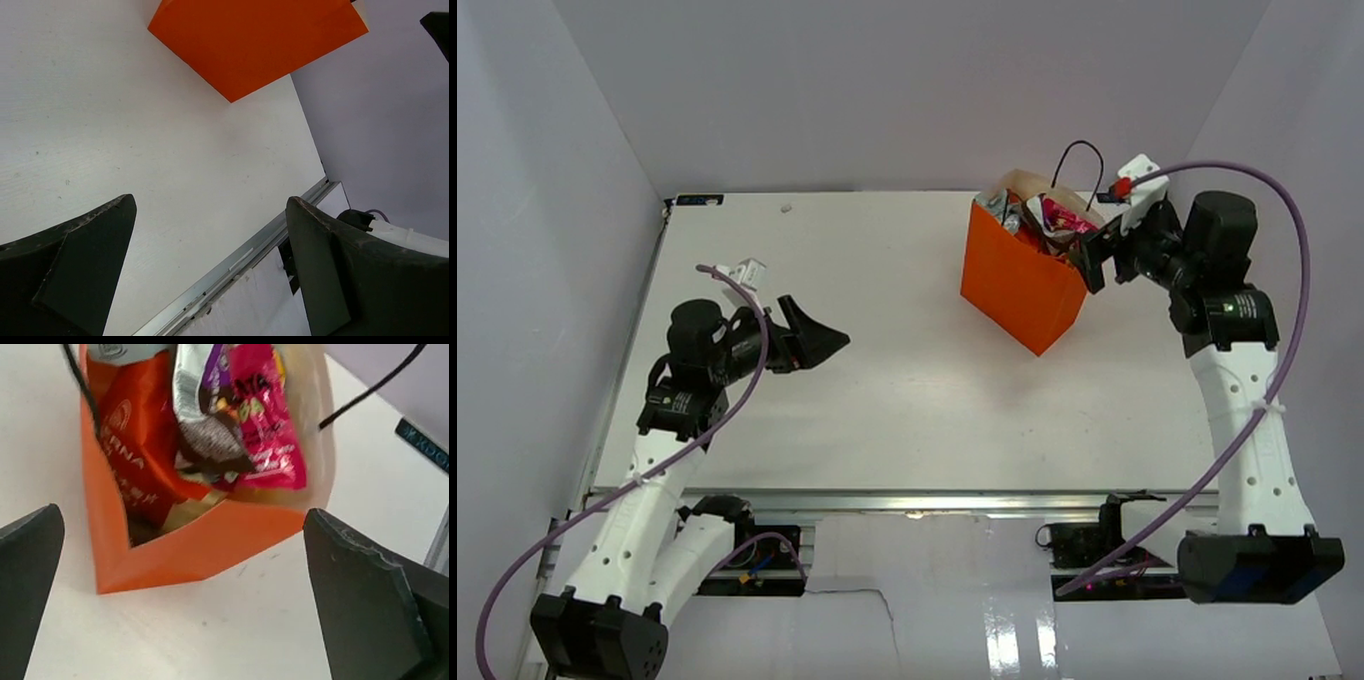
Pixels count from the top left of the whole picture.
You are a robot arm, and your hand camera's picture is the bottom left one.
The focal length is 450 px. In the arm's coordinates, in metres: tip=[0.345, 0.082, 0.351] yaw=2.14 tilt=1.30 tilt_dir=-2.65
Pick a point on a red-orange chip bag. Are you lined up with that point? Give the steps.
Red-orange chip bag: pixel (135, 449)
Going straight down, the gripper lands at: (109, 612)
Error right in the picture ≈ -0.006 m, after correcting for the viewing angle (in raw pixels, the point is right of the landing spot)
Error up in the picture ≈ 0.078 m
Picture right, in the arm's axes = (cos(yaw), sin(yaw)) = (cos(2.14), sin(2.14)) = (-0.539, 0.842)
Picture up, in the arm's axes = (-sin(yaw), cos(yaw)) = (-0.842, -0.539)
Move = error right × picture right + error up × picture up = -0.006 × (-0.539, 0.842) + 0.078 × (-0.842, -0.539) = (-0.062, -0.047) m
Goal = tip + move = (0.345, 0.082) + (-0.062, -0.047) = (0.283, 0.035) m
Length of the move = √((-0.062)² + (-0.047)²) = 0.078 m
Lined up (within 0.02 m)? 0.078 ≥ 0.02, so no
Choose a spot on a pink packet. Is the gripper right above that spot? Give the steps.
Pink packet: pixel (267, 412)
Going straight down, the gripper lands at: (109, 612)
Error right in the picture ≈ 0.070 m
Error up in the picture ≈ 0.099 m
Picture right, in the arm's axes = (cos(yaw), sin(yaw)) = (cos(2.14), sin(2.14)) = (-0.539, 0.842)
Picture up, in the arm's axes = (-sin(yaw), cos(yaw)) = (-0.842, -0.539)
Move = error right × picture right + error up × picture up = 0.070 × (-0.539, 0.842) + 0.099 × (-0.842, -0.539) = (-0.121, 0.006) m
Goal = tip + move = (0.345, 0.082) + (-0.121, 0.006) = (0.224, 0.088) m
Length of the move = √((-0.121)² + 0.006²) = 0.121 m
Lined up (within 0.02 m)? 0.121 ≥ 0.02, so no
